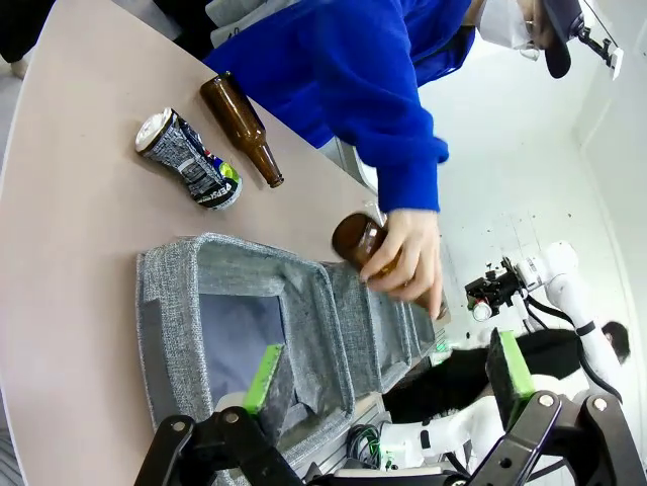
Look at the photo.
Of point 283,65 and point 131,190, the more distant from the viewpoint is point 283,65.
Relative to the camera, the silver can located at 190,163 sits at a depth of 0.371 m.
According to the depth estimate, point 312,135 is 0.826 m from the camera.
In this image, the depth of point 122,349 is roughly 0.276 m.
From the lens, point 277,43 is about 0.587 m away.
